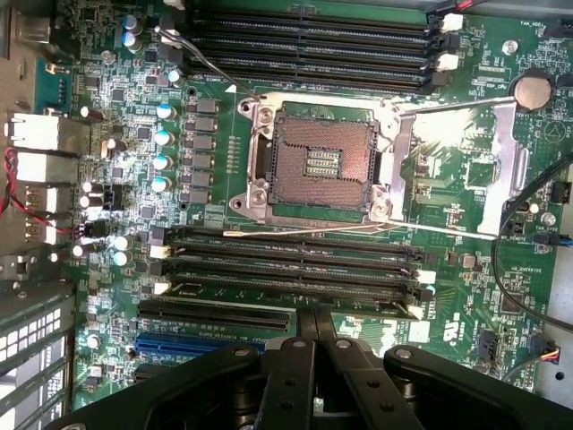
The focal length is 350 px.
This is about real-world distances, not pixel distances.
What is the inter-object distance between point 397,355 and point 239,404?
1.88 inches

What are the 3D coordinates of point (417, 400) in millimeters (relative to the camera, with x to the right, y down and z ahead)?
(37, 51, 99)

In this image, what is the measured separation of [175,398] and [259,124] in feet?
0.49

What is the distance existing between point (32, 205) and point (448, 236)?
23.8 centimetres

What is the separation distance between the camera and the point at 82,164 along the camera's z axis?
0.21 meters

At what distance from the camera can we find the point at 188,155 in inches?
8.09

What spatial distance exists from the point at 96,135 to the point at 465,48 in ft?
0.72

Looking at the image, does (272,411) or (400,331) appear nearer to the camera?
(272,411)

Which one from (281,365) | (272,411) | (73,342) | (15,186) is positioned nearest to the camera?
(272,411)

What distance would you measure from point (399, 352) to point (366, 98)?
14.5cm

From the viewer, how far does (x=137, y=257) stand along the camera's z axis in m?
0.21

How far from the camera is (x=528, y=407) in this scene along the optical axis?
0.251 feet

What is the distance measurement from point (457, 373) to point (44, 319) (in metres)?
0.20

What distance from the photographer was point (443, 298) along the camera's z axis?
20.9 cm

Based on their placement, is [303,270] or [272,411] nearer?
[272,411]

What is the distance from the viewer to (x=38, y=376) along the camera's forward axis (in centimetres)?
19.0

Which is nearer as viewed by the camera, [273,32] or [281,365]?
[281,365]

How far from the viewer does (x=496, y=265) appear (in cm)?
19.1

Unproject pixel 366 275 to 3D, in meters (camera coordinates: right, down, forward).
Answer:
(0.047, 0.033, 0.206)

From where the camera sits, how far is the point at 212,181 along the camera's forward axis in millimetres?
206

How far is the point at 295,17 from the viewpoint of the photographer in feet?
0.65

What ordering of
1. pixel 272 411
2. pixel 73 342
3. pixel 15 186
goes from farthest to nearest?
pixel 73 342, pixel 15 186, pixel 272 411

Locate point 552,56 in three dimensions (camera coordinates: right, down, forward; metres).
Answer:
(0.150, -0.091, 0.196)
